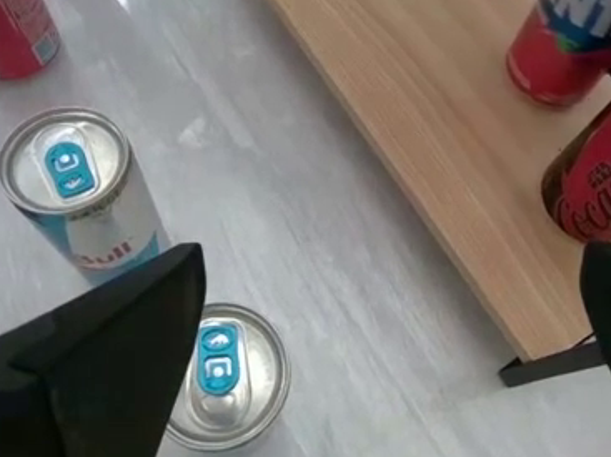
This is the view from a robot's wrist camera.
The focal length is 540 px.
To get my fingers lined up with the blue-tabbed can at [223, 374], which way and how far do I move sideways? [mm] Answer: 57 millimeters left
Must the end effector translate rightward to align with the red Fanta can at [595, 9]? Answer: Yep
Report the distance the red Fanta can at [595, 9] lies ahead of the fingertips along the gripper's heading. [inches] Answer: 9.3 inches
